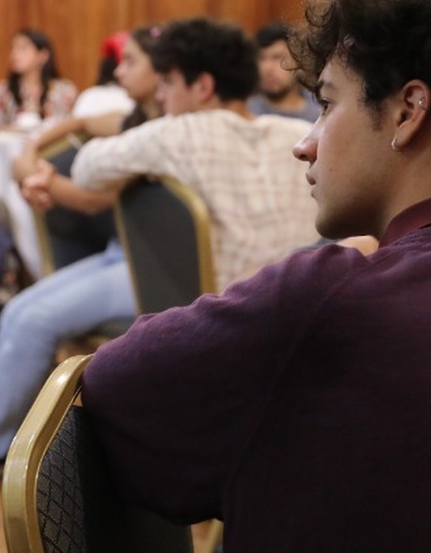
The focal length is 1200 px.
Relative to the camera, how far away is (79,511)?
1.00 meters

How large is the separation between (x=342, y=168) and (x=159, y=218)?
1589 millimetres

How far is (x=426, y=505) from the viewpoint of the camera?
879mm

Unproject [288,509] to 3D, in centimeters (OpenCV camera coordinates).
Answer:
(6, 18, 92)

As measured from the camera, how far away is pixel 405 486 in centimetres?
88

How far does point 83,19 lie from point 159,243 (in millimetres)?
4718

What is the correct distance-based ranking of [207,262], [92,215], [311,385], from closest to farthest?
[311,385] < [207,262] < [92,215]

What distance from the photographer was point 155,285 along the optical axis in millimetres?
2712

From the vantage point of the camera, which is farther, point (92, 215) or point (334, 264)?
point (92, 215)

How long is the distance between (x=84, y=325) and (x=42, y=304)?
12cm

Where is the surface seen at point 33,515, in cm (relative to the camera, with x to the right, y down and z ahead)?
(-14, 19, 93)

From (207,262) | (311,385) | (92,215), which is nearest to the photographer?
(311,385)

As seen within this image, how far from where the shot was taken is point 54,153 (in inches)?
131

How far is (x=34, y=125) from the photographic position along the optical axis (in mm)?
5333

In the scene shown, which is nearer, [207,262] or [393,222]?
[393,222]

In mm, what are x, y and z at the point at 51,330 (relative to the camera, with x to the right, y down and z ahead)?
(-430, 143, 3154)

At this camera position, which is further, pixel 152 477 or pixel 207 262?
pixel 207 262

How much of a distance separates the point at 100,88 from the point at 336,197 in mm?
3919

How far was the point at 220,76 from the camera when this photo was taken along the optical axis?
300 centimetres

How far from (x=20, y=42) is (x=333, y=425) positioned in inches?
209

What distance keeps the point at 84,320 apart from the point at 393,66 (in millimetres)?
2198

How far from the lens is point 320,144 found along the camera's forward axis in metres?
1.09

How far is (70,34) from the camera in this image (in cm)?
710
